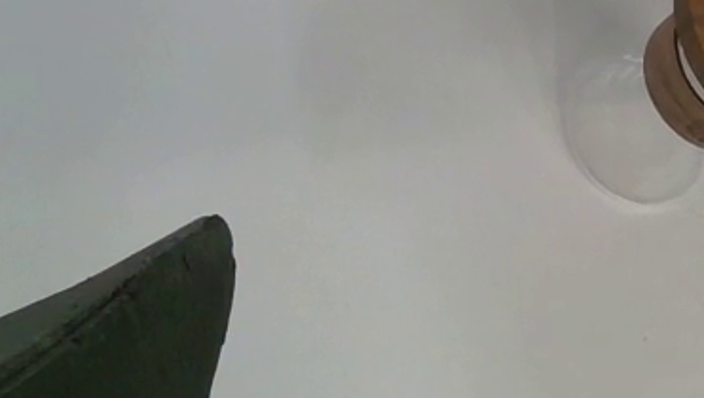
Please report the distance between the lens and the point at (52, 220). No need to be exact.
37 cm

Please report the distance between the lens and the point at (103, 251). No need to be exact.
37 cm

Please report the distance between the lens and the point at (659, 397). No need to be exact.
39 cm

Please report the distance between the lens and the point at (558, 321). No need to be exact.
39 cm

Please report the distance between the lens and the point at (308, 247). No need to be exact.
38 cm

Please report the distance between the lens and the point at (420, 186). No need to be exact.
40 cm

